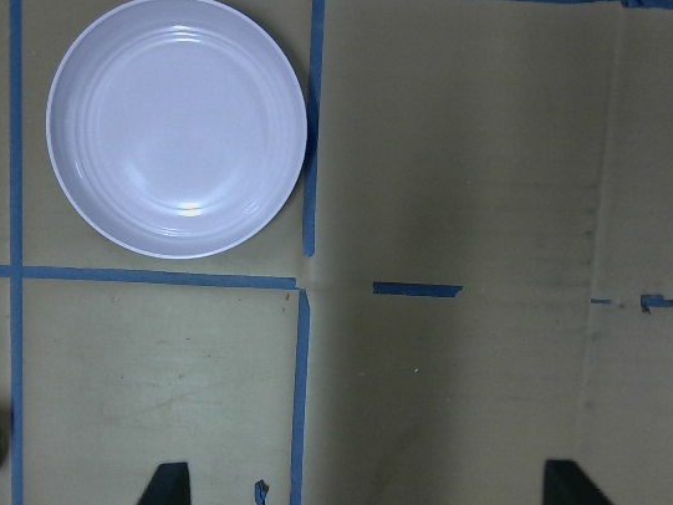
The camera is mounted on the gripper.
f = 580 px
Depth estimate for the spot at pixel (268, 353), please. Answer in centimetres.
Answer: 48.2 cm from the camera.
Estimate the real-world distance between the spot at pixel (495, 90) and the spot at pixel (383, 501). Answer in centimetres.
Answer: About 35.9 cm, straight-line.
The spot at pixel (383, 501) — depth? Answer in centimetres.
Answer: Maybe 49.7 cm.
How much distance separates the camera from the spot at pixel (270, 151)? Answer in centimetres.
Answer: Approximately 46.0 cm.
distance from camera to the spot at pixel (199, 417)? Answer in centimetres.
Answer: The camera is 48.7 cm from the spot at pixel (199, 417).
